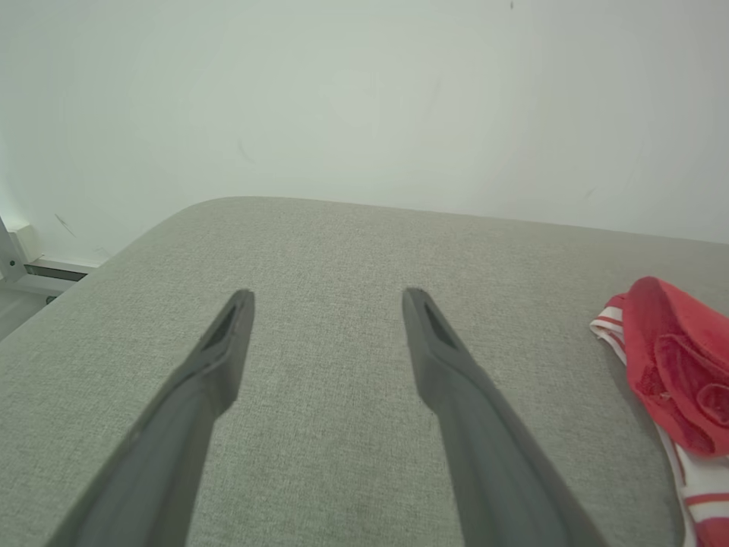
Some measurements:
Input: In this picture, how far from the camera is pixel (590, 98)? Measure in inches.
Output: 23.2in
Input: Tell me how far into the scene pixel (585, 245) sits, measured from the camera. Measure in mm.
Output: 428mm
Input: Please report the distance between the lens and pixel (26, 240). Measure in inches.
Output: 30.8in
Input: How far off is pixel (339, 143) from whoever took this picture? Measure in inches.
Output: 25.6in
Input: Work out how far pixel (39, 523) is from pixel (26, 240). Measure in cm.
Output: 91.9cm
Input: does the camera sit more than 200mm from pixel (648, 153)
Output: Yep
